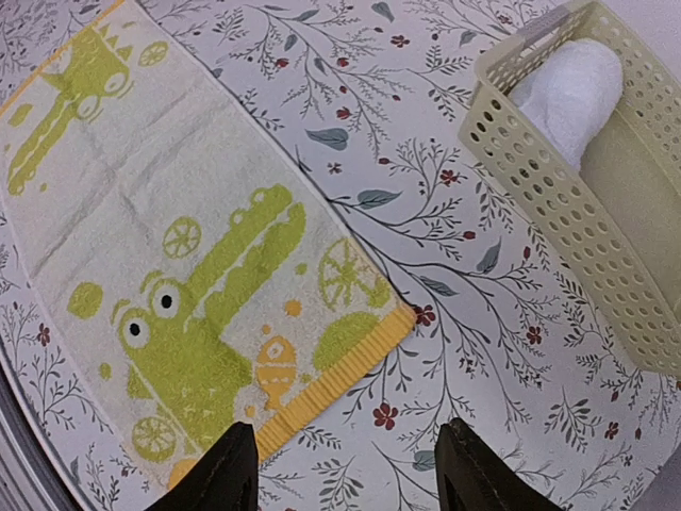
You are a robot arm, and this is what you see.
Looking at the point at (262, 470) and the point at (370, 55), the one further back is the point at (370, 55).
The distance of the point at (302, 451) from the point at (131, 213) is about 8.7in.
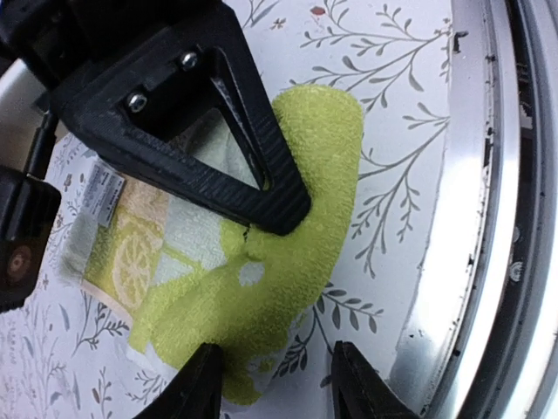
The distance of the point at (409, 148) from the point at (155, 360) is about 5.2in.
